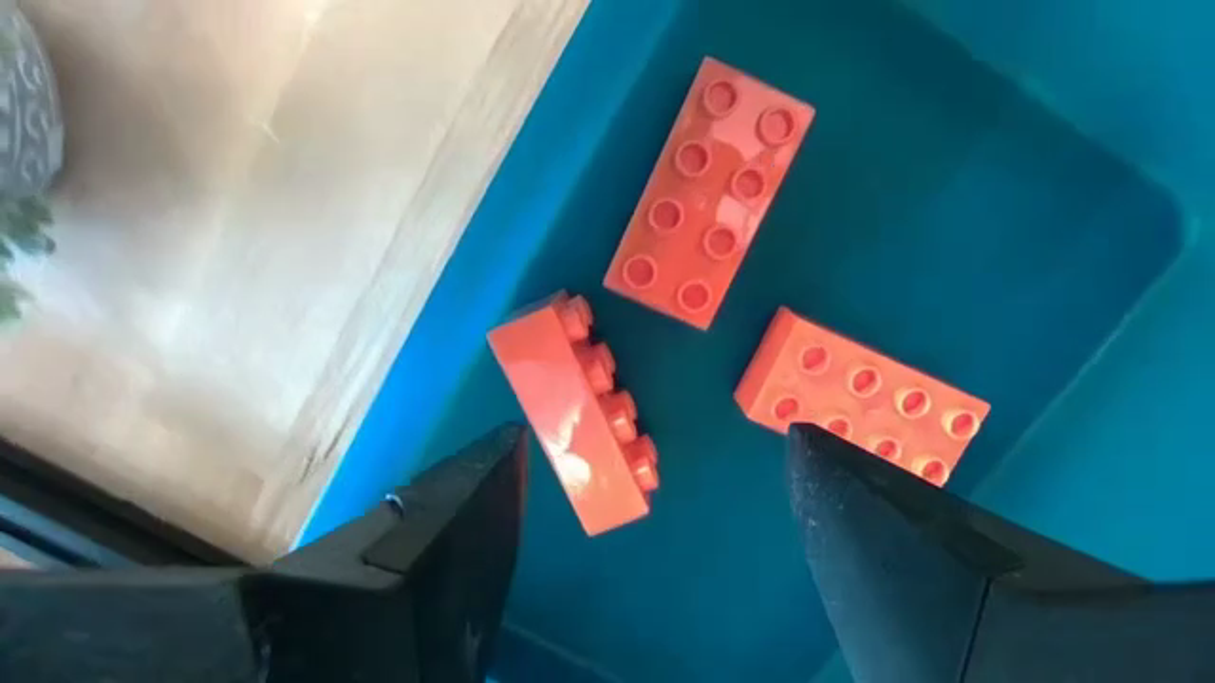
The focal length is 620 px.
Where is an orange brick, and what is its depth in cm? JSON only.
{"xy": [741, 129], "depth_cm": 15.7}
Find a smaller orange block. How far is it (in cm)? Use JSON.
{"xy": [559, 369], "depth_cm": 16.3}
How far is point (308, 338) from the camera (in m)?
0.196
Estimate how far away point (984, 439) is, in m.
0.199
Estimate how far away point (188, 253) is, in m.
0.189
